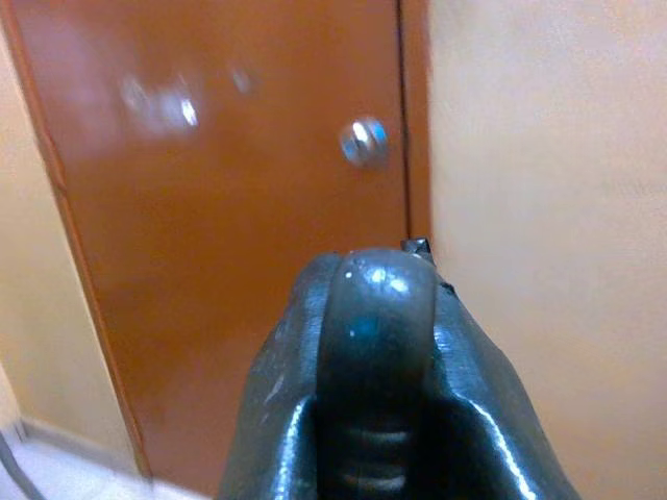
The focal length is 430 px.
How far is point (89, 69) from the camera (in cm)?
83.4
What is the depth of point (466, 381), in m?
0.059
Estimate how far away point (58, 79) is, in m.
0.864
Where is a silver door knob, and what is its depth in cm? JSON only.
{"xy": [365, 146], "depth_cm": 61.4}
